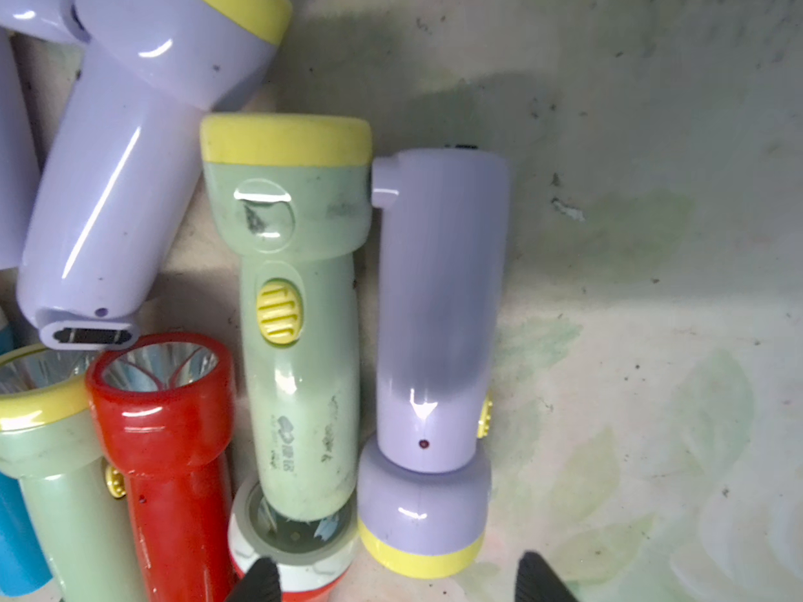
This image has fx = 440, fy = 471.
I need to move sideways to line up with the flashlights at (297, 338), and the move is 3 cm to the left.
To bring the jaws onto the flashlights at (297, 338) vertically in the wrist view, the gripper should travel 3 cm up.
The forward distance from the fingertips along the gripper's axis to the flashlights at (297, 338) is 5 cm.
